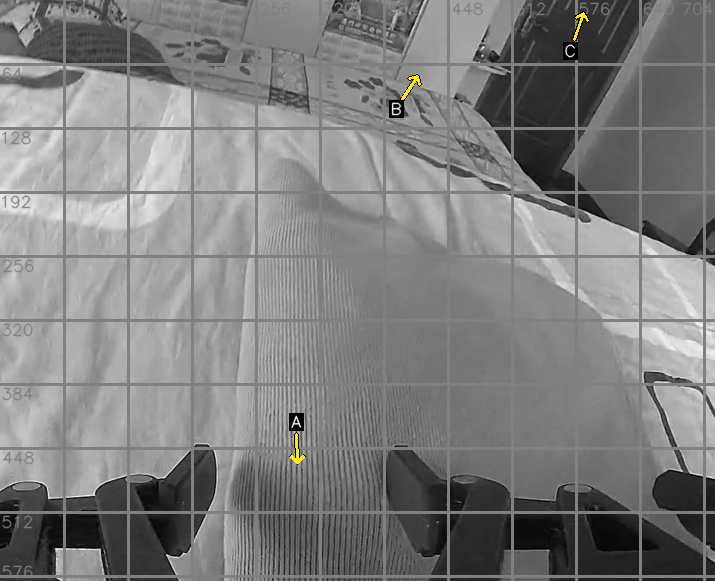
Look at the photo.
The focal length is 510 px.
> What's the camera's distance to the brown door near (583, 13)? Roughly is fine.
102 inches
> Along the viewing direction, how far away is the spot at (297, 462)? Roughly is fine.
6 inches
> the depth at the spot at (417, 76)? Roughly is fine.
92 inches
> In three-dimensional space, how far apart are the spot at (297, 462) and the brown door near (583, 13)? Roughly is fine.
133 inches
